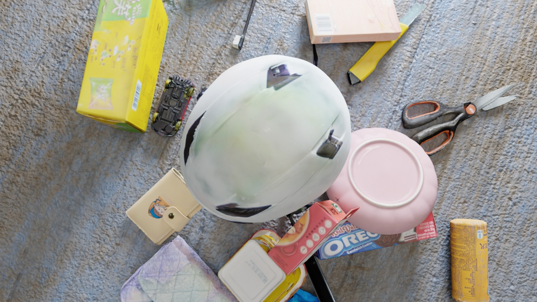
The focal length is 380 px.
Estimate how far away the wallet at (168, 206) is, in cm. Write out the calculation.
Opposite edges: (133, 222), (182, 177)
Real size ≈ 11.3 cm
Apparent size = √((182 - 133)² + (222 - 177)²) = 67 px
Distance from the camera = focal length × real size / apparent size = 380 × 11.3 / 67 = 64.1 cm
